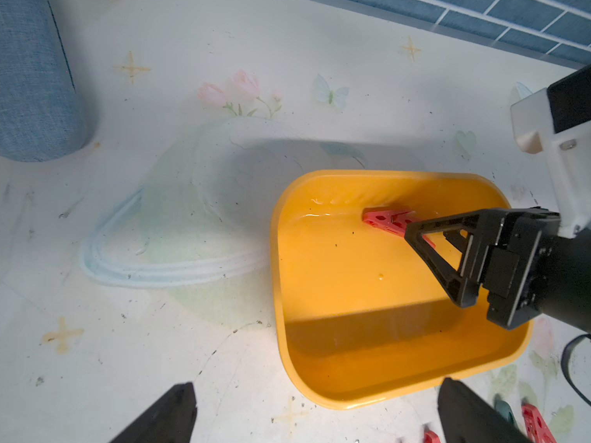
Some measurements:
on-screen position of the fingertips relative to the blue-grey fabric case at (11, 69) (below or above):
below
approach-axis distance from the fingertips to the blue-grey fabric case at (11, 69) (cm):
14.6
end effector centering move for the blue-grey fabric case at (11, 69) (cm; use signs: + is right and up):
[-20.7, 10.4]
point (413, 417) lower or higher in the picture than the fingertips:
lower
